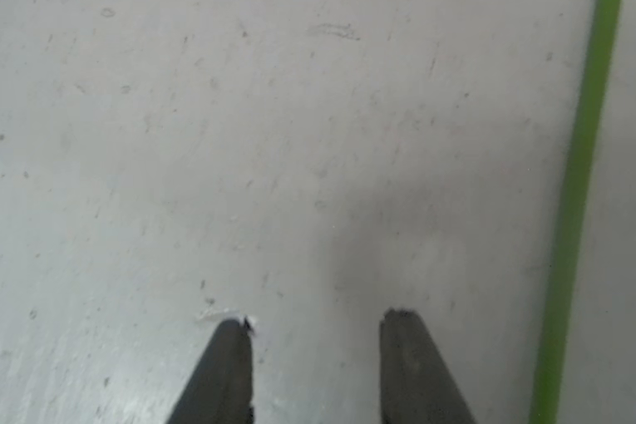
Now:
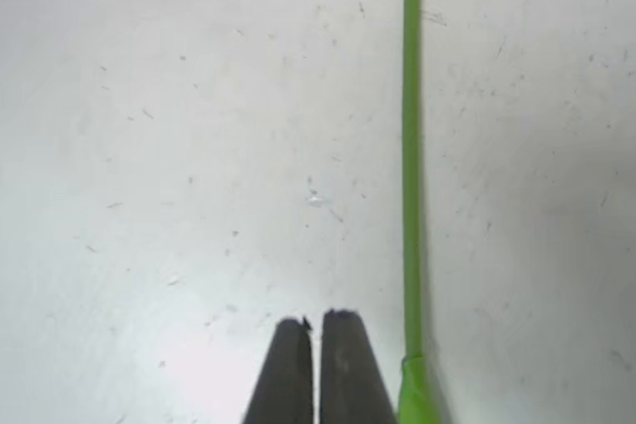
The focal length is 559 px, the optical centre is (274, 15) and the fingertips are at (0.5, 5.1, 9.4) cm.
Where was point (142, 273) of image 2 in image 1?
out of view
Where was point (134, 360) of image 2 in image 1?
out of view
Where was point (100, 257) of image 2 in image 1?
out of view
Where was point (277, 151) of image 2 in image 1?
[152, 251]
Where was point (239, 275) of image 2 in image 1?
out of view
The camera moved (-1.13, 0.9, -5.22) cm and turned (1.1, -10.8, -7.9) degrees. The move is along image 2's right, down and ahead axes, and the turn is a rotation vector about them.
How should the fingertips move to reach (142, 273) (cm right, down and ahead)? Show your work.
Same point in image 1: out of view, so can't triangulate
Estimated depth ≈ 18.8 cm
Right of the camera ≈ -4.5 cm
Down from the camera ≈ 8.1 cm
From the fingertips = (right, down, depth) - fingertips = (-4.5, 8.1, 18.8) - (0.5, 5.1, 9.4) = (-5.0, 3.0, 9.4) cm
Between the fingers? no
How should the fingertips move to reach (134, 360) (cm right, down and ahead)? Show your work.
Same point in image 1: out of view, so can't triangulate
Estimated depth ≈ 18.1 cm
Right of the camera ≈ -4.6 cm
Down from the camera ≈ 10.5 cm
From the fingertips = (right, down, depth) - fingertips = (-4.6, 10.5, 18.1) - (0.5, 5.1, 9.4) = (-5.1, 5.4, 8.7) cm
Between the fingers? no
